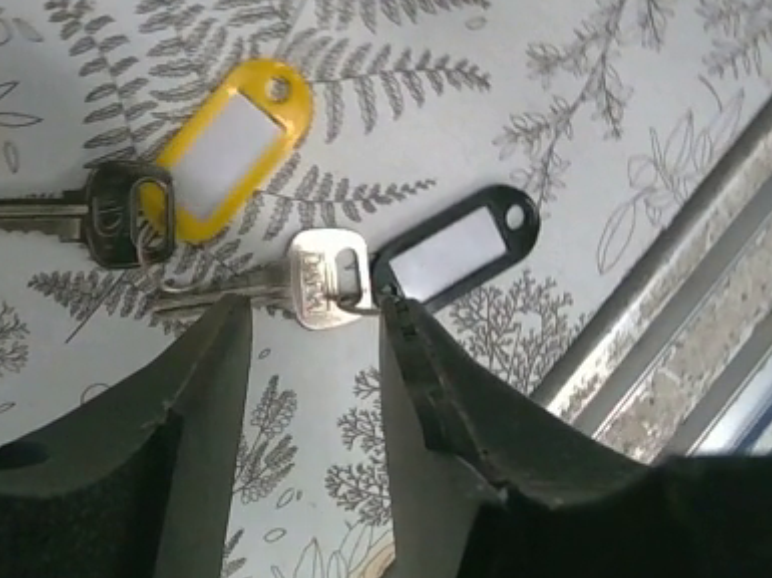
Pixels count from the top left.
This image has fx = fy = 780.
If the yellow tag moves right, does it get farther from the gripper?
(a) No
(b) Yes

a

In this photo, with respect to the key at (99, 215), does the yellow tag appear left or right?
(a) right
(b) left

a

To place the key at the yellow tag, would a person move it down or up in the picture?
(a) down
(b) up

b

